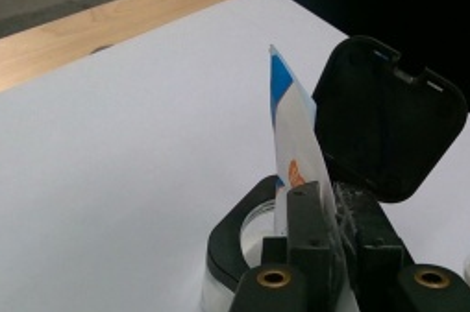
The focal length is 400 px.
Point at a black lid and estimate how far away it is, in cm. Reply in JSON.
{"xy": [391, 113], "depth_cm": 20.0}
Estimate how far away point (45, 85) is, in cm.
34.0
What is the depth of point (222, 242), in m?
0.200
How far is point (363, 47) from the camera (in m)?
0.193
